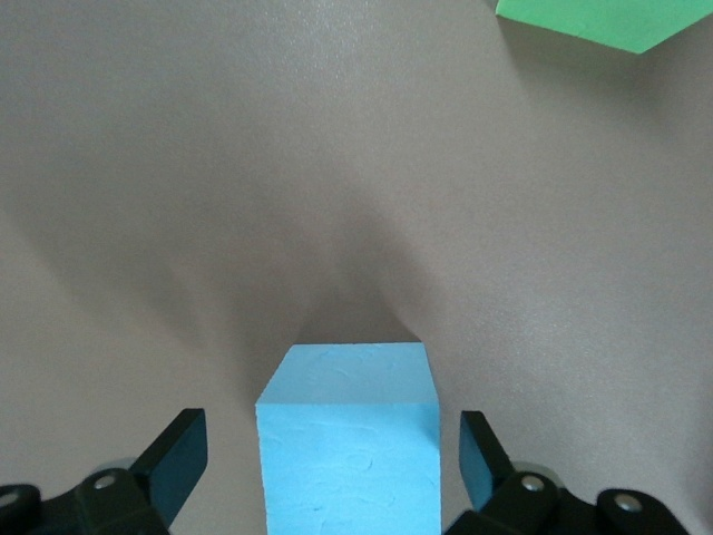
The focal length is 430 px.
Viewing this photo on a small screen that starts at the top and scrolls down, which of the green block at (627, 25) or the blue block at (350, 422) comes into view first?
the green block

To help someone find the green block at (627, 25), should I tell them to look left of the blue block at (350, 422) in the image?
no

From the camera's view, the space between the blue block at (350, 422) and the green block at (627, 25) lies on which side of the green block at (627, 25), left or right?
left

